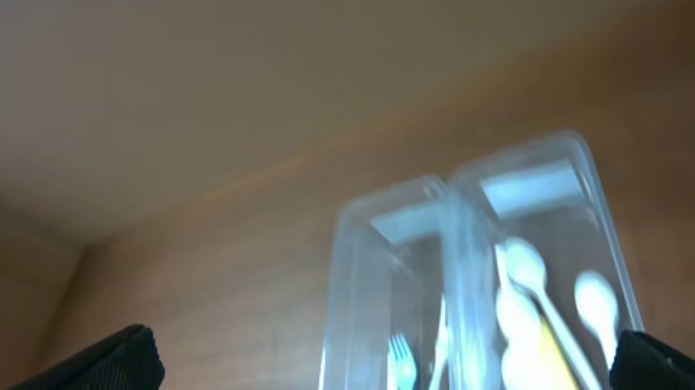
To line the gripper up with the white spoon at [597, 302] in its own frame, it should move 18.5 cm to the right and 19.9 cm down.
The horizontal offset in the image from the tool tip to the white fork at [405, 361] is 1.8 cm to the right.
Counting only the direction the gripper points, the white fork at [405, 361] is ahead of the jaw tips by 28.8 cm.
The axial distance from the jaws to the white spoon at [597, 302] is 25.9 cm.
